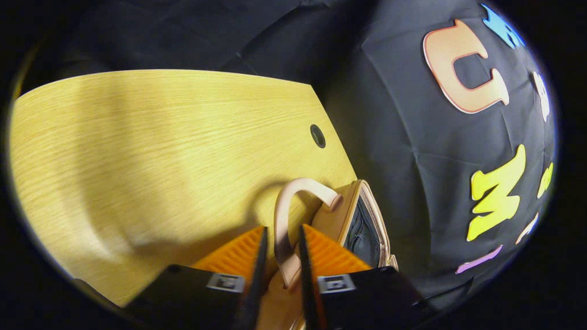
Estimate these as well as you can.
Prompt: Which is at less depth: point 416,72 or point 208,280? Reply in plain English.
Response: Point 208,280 is nearer.

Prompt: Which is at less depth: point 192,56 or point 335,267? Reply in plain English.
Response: Point 335,267 is nearer.

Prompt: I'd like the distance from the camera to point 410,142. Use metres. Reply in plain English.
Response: Approximately 0.373 meters.

